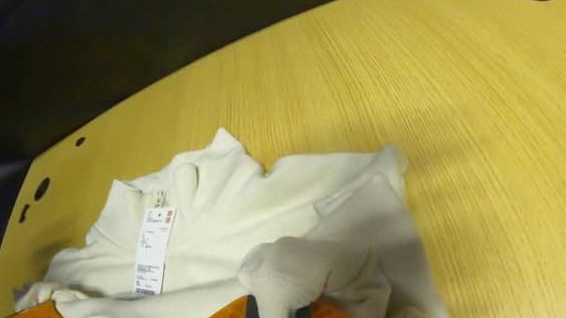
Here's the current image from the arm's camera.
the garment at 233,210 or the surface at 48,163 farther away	surface at 48,163
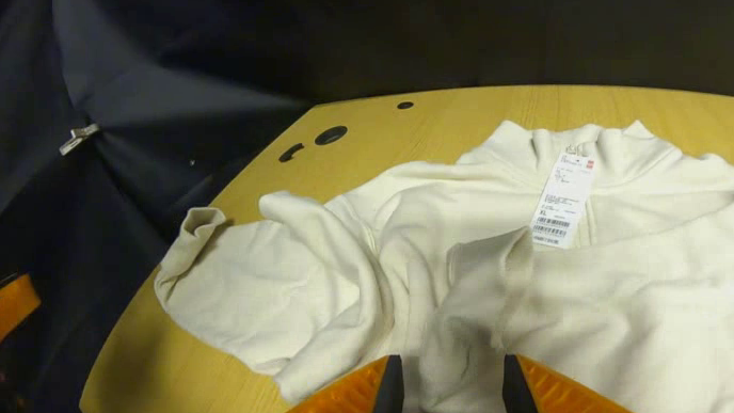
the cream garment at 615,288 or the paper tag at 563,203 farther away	paper tag
